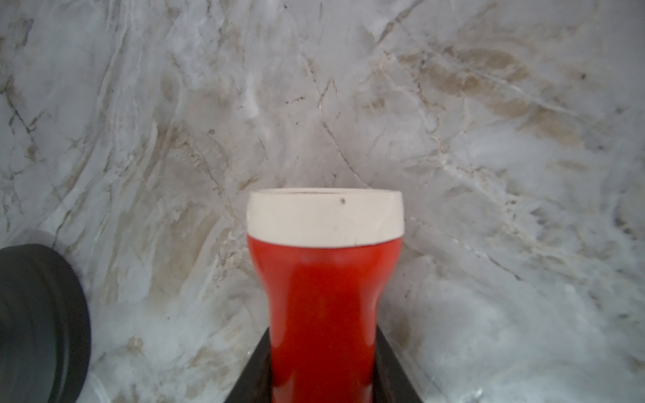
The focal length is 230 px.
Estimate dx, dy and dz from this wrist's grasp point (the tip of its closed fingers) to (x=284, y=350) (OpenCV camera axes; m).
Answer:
(-0.010, -0.012, -0.030)

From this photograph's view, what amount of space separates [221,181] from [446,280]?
0.377ft

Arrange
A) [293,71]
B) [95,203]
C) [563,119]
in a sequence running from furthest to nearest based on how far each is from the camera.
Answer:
[95,203], [293,71], [563,119]

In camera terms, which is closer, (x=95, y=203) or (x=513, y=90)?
(x=513, y=90)

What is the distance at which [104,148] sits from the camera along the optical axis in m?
0.14

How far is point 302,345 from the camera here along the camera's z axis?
2.45 inches

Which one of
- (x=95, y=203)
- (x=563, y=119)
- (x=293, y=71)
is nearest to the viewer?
(x=563, y=119)

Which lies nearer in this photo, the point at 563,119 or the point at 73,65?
the point at 563,119

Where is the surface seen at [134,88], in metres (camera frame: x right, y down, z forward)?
(-0.113, -0.069, 0.138)

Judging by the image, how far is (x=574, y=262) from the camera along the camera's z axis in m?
0.08

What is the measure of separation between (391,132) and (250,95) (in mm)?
75

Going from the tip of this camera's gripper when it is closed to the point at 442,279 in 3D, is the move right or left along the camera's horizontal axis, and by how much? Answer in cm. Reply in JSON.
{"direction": "right", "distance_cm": 5.0}

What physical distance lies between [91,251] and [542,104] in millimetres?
241

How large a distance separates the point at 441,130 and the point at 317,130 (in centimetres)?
5.4

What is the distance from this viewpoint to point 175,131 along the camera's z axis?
0.13 m

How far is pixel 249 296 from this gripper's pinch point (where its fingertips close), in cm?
3.9

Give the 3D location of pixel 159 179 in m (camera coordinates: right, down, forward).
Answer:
(-0.091, -0.017, 0.129)

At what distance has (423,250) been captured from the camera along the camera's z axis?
0.09m

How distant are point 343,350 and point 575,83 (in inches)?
4.85

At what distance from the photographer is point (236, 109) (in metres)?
0.12

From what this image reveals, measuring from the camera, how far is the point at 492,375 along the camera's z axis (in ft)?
0.28

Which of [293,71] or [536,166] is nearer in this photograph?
[536,166]

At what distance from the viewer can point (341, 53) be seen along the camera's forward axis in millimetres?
108

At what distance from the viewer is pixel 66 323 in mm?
134

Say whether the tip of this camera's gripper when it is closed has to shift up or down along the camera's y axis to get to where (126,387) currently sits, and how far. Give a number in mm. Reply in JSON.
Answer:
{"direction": "down", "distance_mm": 44}

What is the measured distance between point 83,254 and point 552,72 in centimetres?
25.4

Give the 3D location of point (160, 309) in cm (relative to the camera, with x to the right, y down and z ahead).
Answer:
(-8.8, 5.1, 12.5)
